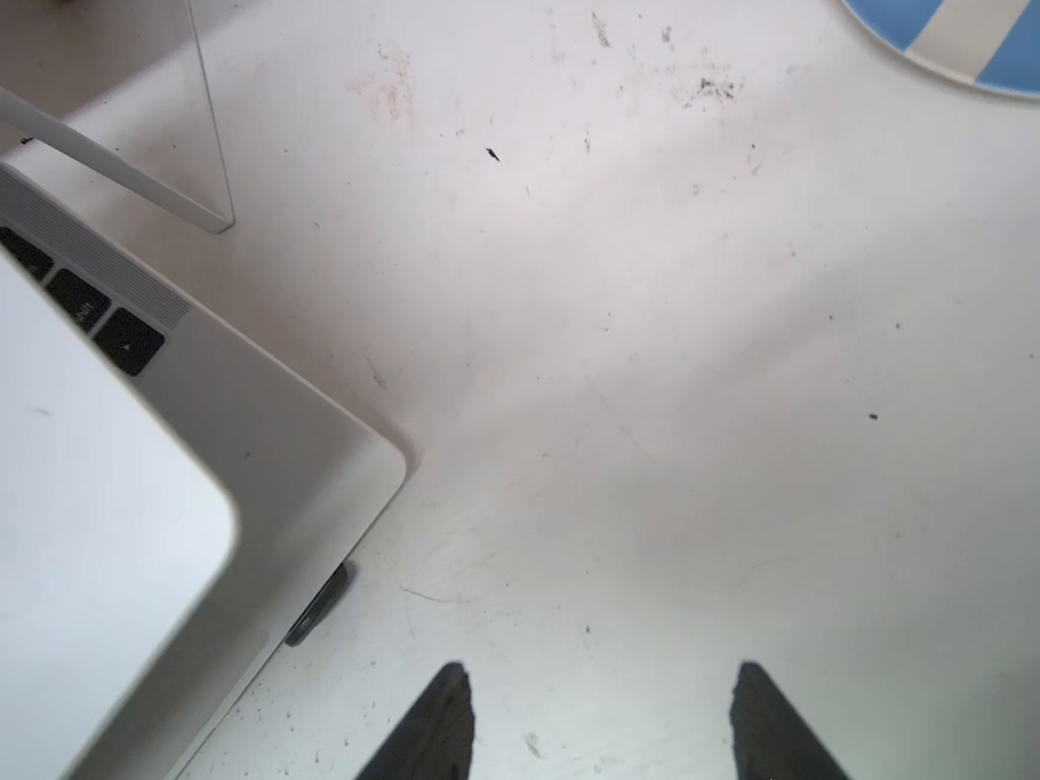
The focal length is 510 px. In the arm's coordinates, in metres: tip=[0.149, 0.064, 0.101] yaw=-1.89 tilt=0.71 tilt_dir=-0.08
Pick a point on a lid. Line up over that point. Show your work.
Lid: pixel (32, 463)
Where the gripper would land: (649, 609)
Offset right in the picture ≈ -0.122 m
Offset up in the picture ≈ 0.040 m
Picture right, in the arm's axes = (cos(yaw), sin(yaw)) = (cos(-1.89), sin(-1.89)) = (-0.314, -0.949)
Picture up, in the arm's axes = (-sin(yaw), cos(yaw)) = (0.949, -0.314)
Move = offset right * picture right + offset up * picture up = -0.122 * (-0.314, -0.949) + 0.040 * (0.949, -0.314) = (0.076, 0.103) m
Target = tip + move = (0.149, 0.064) + (0.076, 0.103) = (0.225, 0.167) m
Length of the move = sqrt(0.076^2 + 0.103^2) = 0.128 m
Already lined up (within 0.02 m)? 0.128 >= 0.02, so no
